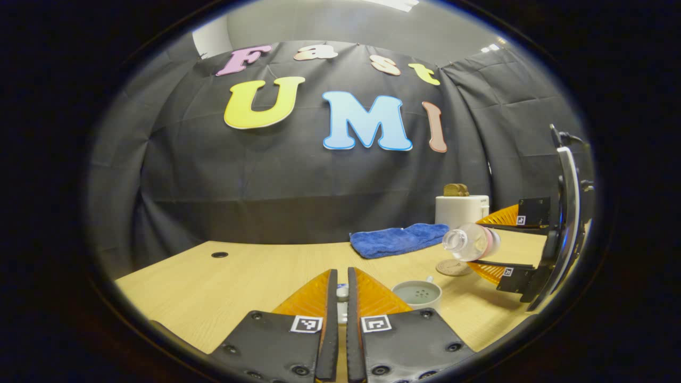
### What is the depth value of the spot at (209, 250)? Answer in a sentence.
The camera is separated from the spot at (209, 250) by 0.428 m.

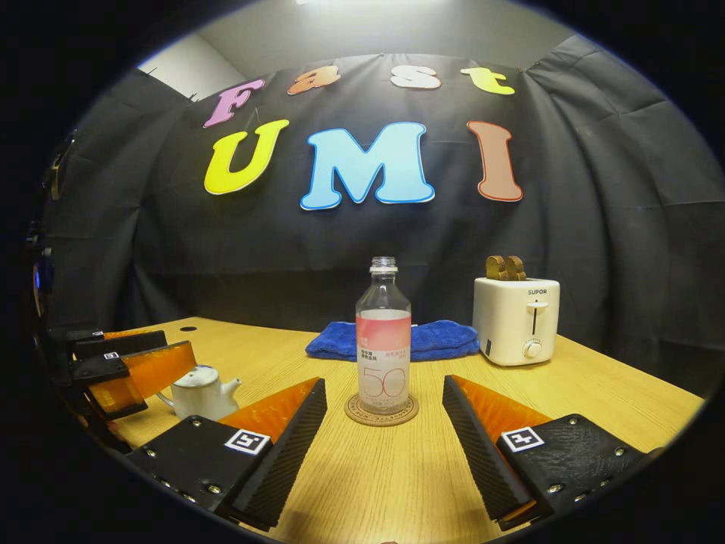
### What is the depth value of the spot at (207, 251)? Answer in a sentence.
The camera is separated from the spot at (207, 251) by 0.654 m.

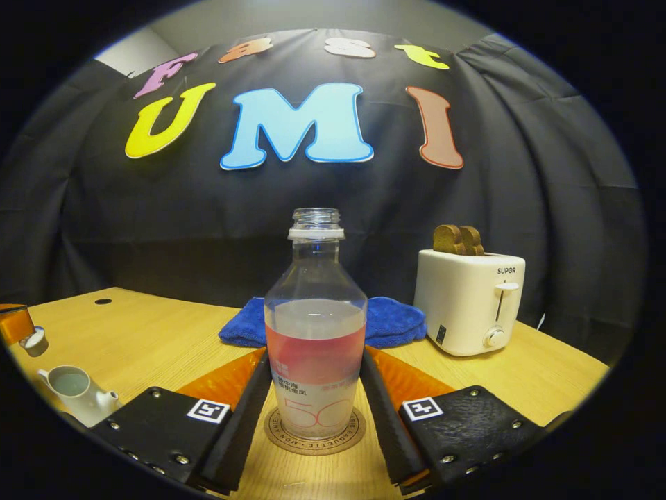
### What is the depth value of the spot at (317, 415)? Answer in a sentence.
The camera is separated from the spot at (317, 415) by 0.097 m.

